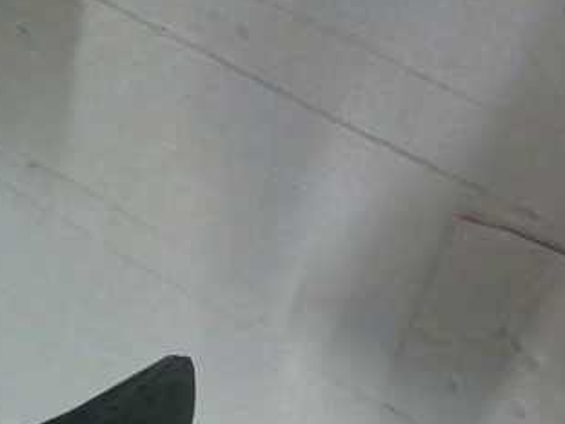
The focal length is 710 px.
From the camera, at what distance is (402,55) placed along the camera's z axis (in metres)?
0.145

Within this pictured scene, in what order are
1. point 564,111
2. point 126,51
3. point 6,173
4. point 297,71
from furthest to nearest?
1. point 6,173
2. point 126,51
3. point 297,71
4. point 564,111

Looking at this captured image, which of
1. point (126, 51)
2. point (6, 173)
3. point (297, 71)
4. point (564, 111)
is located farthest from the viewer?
point (6, 173)

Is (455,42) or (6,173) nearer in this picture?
(455,42)

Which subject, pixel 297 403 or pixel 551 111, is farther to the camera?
pixel 297 403

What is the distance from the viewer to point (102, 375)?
0.213 metres

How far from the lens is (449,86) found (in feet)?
0.465

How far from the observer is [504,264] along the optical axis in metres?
0.144

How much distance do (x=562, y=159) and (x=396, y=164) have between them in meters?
0.035

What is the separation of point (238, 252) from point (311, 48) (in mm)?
53

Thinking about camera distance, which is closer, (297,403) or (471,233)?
(471,233)

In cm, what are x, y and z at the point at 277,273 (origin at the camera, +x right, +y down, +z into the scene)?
(-0.1, 1.5, 17.4)

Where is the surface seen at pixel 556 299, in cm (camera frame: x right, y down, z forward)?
(5.7, 1.8, 14.0)

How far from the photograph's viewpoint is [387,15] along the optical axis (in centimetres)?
14.5

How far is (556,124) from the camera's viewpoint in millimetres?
133

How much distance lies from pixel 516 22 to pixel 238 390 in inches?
4.54

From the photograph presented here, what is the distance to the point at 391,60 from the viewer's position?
0.481ft

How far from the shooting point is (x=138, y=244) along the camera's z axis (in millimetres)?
193

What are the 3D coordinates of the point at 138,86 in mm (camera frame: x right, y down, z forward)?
(-34, -30, 180)

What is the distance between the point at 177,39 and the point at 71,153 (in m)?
0.047

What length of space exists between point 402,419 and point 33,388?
124 millimetres

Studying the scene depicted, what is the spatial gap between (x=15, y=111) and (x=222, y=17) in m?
0.071

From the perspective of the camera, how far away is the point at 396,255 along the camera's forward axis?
0.512 feet
